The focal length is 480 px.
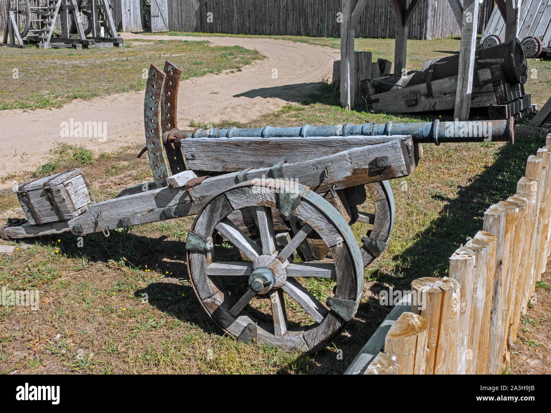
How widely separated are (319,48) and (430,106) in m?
11.0

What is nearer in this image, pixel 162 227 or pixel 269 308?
pixel 269 308

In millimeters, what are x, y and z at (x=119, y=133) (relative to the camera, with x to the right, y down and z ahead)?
(-2761, -1300, 8452)

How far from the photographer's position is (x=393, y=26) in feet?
71.8

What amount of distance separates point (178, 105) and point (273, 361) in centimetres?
810

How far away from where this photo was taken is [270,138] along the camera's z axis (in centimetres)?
340

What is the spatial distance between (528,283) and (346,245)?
139 cm

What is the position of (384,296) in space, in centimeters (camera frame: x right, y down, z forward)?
(84, 70, 368)

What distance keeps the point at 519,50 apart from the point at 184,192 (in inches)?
284

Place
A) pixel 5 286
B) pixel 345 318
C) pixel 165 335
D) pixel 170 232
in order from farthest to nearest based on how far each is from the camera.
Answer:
1. pixel 170 232
2. pixel 5 286
3. pixel 165 335
4. pixel 345 318

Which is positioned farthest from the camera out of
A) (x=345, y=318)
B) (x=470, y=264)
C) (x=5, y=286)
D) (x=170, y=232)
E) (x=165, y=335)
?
(x=170, y=232)

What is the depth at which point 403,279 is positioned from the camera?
3897 mm

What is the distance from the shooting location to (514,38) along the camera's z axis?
8.73 meters

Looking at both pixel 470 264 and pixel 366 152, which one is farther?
pixel 366 152

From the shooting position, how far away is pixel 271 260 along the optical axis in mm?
2943

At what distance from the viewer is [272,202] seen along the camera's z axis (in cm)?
284

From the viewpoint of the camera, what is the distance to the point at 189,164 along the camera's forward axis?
3.66 metres

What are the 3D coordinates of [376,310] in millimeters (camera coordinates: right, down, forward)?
(748, 772, 3524)

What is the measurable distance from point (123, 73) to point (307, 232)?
11.9 m

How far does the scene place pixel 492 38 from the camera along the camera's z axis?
40.1 feet

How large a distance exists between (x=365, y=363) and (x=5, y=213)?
4843mm

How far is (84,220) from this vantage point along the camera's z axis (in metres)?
3.95
